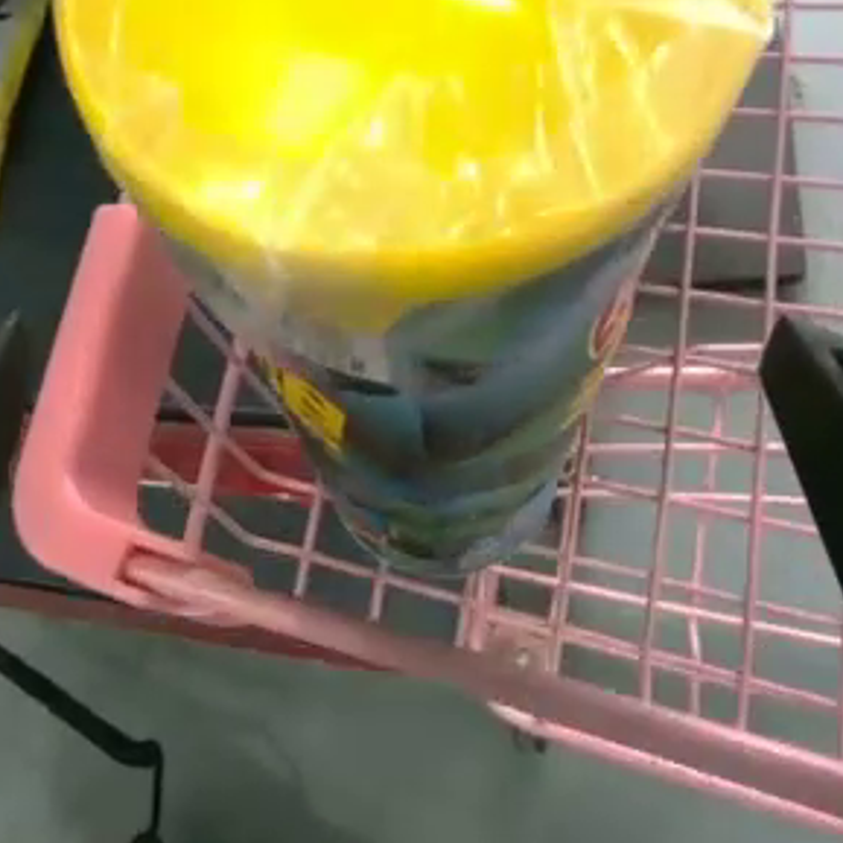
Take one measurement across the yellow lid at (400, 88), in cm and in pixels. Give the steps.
Real size ~ 5.6 cm
Edges: (74, 88), (739, 88)
Apparent size = 739 - 74 = 665 px
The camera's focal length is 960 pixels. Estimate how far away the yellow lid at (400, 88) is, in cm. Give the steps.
Distance from the camera = focal length * real size / apparent size = 960 * 5.6 / 665 = 8.1 cm
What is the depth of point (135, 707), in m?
0.922
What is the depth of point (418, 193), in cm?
7.8
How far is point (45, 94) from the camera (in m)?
0.520
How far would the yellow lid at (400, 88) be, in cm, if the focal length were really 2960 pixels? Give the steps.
Distance from the camera = focal length * real size / apparent size = 2960 * 5.6 / 665 = 24.9 cm
